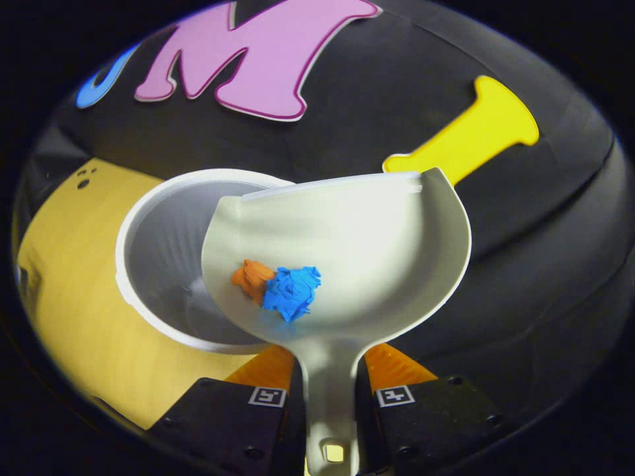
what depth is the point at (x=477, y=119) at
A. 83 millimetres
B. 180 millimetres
B
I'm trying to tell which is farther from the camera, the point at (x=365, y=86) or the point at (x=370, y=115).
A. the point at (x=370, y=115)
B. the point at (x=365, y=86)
A
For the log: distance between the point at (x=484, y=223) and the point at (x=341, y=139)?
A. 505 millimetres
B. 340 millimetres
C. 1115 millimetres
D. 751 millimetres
B
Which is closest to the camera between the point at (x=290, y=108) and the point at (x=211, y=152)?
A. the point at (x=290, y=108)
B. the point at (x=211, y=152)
A
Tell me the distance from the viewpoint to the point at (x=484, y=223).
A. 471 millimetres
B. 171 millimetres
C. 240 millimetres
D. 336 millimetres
D
